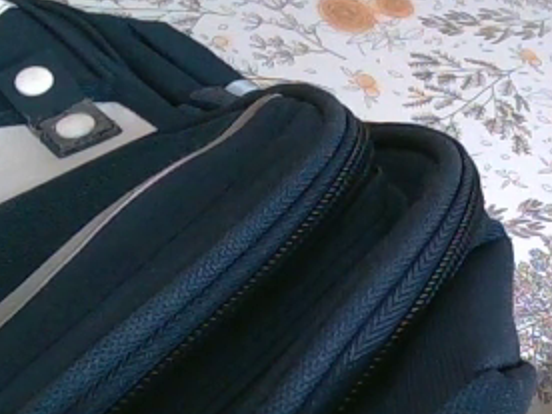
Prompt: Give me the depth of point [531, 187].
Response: 18.9 inches

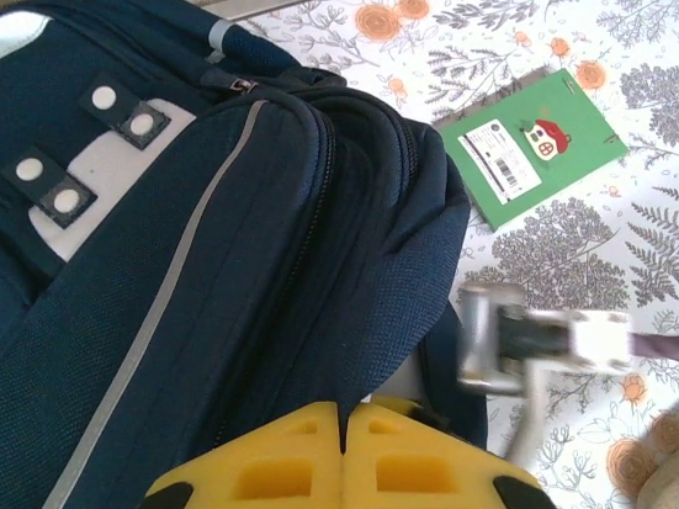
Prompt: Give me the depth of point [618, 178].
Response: 16.3 inches

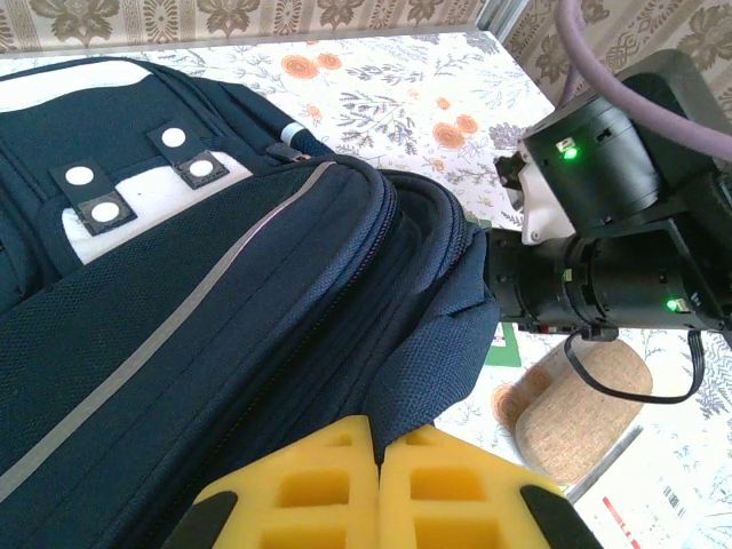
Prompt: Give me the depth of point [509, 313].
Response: 11.2 inches

